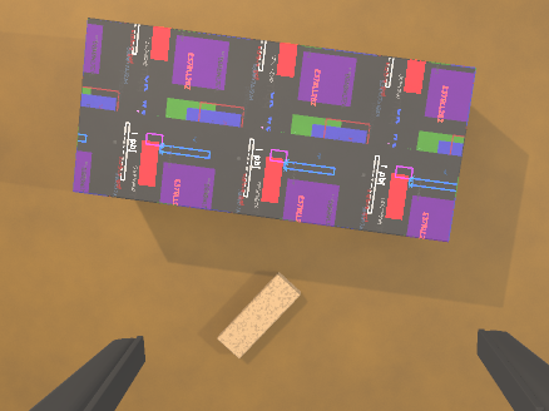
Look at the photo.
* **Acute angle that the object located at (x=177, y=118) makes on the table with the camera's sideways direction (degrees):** 7
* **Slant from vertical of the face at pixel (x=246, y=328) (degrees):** 90
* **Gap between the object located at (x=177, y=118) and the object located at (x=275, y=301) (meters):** 0.050
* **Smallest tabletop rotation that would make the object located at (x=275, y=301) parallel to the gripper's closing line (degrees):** 46
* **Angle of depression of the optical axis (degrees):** 80
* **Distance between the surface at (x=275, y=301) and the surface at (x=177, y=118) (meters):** 0.146
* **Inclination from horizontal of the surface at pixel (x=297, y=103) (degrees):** 0
